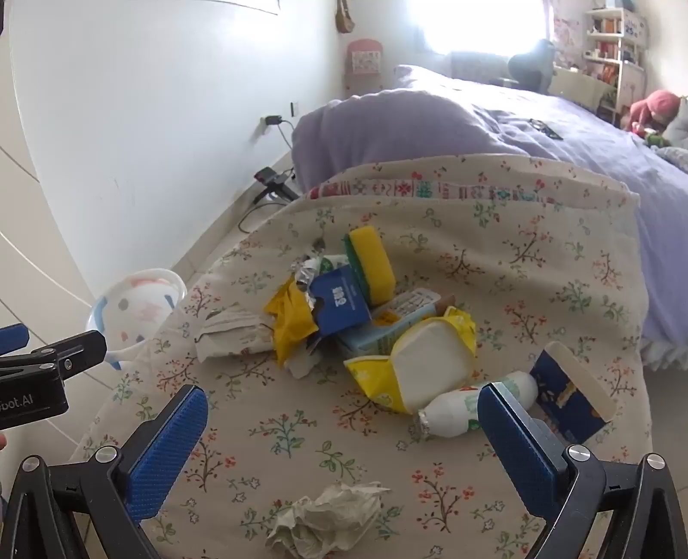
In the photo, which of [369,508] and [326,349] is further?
[326,349]

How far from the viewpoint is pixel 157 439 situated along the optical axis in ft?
0.202

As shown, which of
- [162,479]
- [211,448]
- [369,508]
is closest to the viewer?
[162,479]

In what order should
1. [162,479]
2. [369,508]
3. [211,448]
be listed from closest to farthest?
[162,479] < [369,508] < [211,448]

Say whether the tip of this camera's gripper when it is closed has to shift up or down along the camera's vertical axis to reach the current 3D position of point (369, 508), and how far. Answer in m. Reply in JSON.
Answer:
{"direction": "down", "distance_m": 0.128}

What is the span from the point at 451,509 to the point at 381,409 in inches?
4.91

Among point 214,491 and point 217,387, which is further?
point 217,387

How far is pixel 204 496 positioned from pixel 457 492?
9.28 inches

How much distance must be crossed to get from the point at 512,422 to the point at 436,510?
18.4 cm

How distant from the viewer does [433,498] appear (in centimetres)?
18.5

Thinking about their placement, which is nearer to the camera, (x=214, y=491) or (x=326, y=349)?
(x=214, y=491)

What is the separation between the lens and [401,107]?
0.908ft

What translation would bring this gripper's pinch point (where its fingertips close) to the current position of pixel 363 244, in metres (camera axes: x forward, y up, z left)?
(0.145, 0.083, -0.018)

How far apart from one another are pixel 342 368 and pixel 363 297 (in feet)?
0.269

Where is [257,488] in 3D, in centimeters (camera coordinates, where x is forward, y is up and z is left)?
(19.9, -18.1, 8.0)

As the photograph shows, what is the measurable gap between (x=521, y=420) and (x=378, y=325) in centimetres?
19.6

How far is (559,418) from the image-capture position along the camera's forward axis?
18.3cm

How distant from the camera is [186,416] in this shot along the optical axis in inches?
3.09

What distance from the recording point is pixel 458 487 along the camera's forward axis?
0.189 metres

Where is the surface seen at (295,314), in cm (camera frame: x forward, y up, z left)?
(26.2, -2.3, 4.7)

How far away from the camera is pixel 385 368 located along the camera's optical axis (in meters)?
0.225

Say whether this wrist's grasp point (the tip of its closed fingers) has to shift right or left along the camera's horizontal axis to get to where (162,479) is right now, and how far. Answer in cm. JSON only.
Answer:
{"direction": "left", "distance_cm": 5.8}

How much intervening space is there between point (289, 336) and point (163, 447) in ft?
0.658

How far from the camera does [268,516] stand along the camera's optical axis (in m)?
0.179

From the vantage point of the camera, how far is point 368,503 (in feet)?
0.538

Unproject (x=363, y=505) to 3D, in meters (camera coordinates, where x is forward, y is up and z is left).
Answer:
(0.162, -0.160, -0.014)

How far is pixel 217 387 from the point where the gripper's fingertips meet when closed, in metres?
0.222
